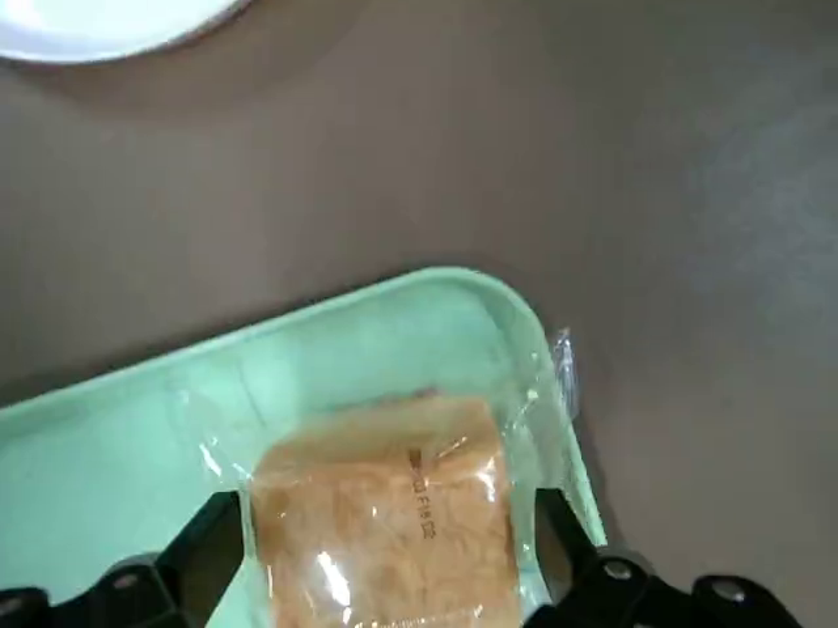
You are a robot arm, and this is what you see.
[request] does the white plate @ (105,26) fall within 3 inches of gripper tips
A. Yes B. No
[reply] B
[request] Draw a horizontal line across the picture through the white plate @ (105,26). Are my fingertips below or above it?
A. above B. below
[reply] B
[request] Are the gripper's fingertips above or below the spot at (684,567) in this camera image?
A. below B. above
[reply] B
